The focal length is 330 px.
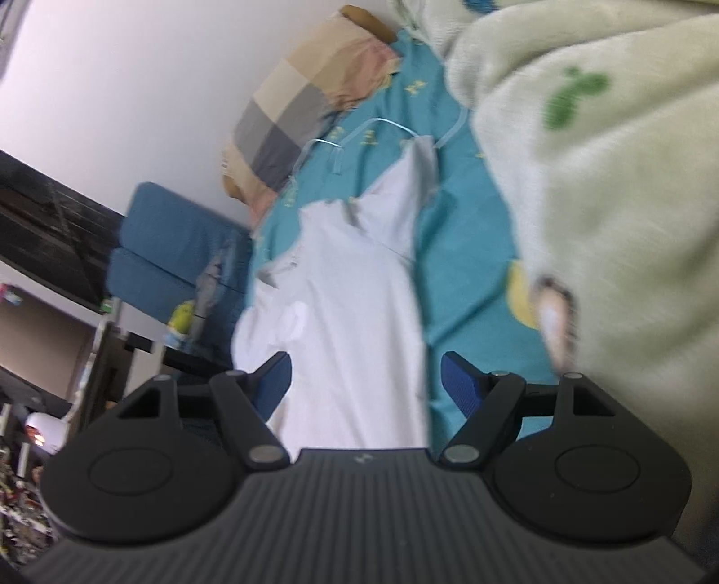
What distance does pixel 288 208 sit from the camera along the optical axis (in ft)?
2.79

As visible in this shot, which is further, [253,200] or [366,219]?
[253,200]

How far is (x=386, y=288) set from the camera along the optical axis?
1.176ft

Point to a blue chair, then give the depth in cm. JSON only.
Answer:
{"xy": [175, 251], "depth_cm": 137.0}

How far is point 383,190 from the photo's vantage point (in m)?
0.46

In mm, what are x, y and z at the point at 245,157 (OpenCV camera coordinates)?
(-402, -404, 1018)

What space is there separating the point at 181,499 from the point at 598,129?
0.531ft

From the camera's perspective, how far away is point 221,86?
40.29 inches

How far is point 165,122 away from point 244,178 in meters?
0.49

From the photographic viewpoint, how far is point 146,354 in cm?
83.2

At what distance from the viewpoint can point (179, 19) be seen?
0.80 meters

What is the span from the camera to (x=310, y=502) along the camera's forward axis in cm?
4.1

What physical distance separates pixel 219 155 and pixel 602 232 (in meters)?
1.39

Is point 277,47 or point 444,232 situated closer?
point 444,232

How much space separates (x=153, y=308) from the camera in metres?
1.49

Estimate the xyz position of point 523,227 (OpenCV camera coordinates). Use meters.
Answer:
(0.079, -0.025, 0.153)

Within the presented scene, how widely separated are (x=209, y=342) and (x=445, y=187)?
1127mm

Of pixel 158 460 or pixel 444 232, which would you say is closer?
pixel 158 460
